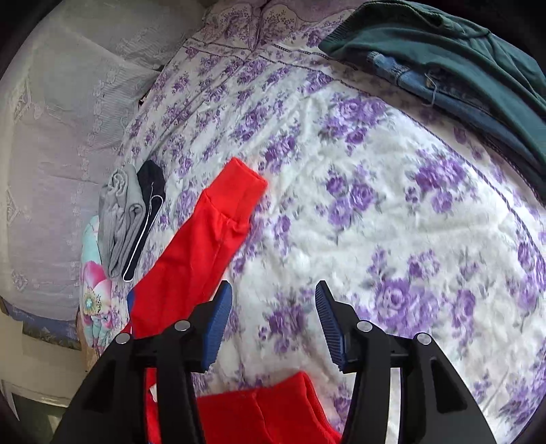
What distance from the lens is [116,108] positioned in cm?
40.1

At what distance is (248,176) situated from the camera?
0.714 feet

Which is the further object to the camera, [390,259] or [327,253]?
[327,253]

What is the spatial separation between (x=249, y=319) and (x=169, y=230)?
0.24 m

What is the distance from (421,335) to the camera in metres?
0.06

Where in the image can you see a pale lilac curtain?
(51, 137)

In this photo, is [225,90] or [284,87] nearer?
[284,87]

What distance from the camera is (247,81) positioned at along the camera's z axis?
1.022 feet

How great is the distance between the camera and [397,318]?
0.356 feet

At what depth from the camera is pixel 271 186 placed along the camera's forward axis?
0.21m

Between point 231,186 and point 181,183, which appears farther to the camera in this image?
point 181,183

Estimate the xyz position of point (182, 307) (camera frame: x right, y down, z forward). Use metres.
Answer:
(-0.108, 0.088, 0.219)

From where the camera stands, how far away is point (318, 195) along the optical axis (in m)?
0.17

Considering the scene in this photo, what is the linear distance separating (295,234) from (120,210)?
397 mm

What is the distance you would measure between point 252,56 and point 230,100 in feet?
0.44

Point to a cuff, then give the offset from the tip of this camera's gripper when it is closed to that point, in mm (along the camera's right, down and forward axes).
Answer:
(238,189), offset (-40, -83, 91)

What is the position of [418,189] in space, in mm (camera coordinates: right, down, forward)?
(99, -30, 117)

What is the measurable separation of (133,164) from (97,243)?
34.2 cm

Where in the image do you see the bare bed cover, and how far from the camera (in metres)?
(375,205), 0.137 metres

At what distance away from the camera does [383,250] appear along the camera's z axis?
127mm
